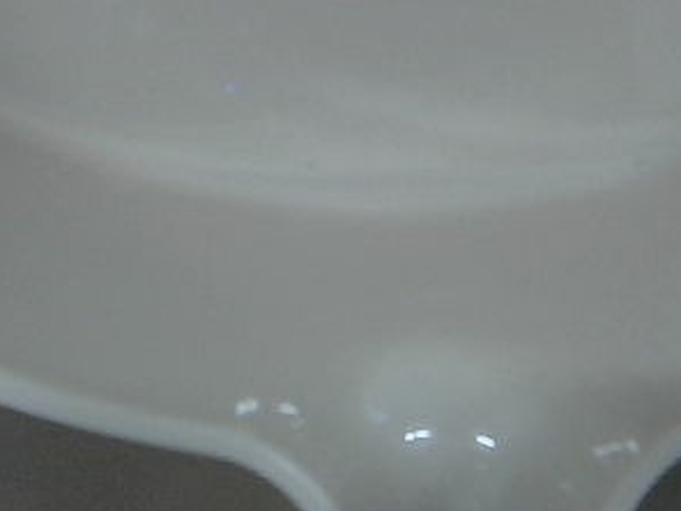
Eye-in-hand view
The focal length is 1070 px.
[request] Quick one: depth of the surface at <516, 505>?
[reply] Roughly 12.0 cm from the viewpoint.
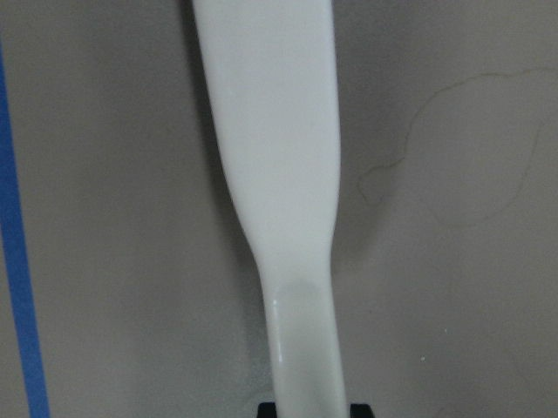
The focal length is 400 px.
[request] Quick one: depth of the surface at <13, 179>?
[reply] Roughly 17.3 cm from the viewpoint.
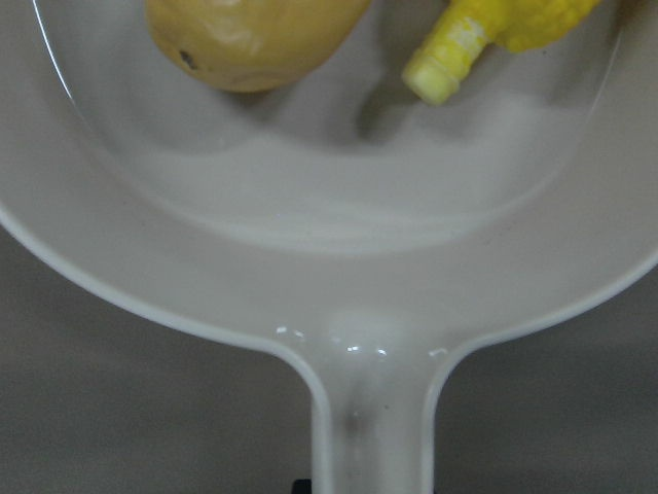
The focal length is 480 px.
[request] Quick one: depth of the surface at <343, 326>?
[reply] Roughly 13.3 cm from the viewpoint.
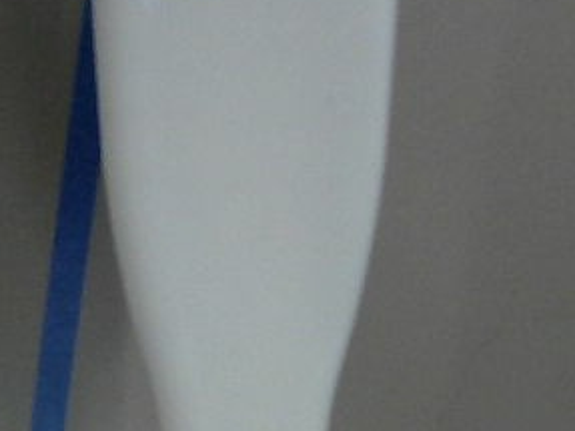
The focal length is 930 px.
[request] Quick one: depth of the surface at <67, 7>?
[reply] Roughly 24.9 cm from the viewpoint.
